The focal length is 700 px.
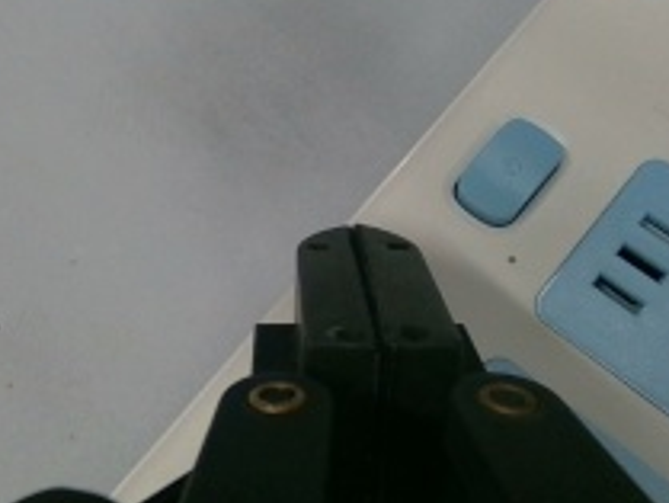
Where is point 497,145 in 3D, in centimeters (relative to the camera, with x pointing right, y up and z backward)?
(2.7, 1.8, -11.8)

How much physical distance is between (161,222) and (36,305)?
3.3 centimetres

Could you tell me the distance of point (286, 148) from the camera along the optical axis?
0.153 m

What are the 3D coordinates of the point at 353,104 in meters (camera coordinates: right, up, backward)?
(0.004, 0.033, -0.155)

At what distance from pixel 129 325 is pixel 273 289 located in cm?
3.1

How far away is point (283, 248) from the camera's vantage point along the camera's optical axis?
14.6 centimetres

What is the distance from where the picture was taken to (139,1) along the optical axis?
0.552 ft

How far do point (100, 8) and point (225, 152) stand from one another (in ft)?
0.176

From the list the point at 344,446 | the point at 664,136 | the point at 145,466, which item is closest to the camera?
the point at 344,446

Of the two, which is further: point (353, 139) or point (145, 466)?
point (353, 139)

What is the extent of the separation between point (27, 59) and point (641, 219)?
14.2cm

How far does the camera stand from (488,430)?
60 millimetres

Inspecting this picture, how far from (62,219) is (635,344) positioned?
0.117 m

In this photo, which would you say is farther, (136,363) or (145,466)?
(136,363)

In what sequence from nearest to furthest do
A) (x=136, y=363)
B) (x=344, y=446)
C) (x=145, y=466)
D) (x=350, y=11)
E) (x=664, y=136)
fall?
(x=344, y=446), (x=145, y=466), (x=664, y=136), (x=136, y=363), (x=350, y=11)

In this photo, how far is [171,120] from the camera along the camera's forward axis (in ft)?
0.517

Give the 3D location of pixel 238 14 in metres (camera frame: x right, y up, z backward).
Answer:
(-0.023, 0.057, -0.165)

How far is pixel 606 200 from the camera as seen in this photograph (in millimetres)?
115

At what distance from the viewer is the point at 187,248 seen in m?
0.148

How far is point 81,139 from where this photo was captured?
158 mm

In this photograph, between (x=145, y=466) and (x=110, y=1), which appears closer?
(x=145, y=466)

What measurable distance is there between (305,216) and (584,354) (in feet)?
0.207

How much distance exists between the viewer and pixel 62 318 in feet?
0.477
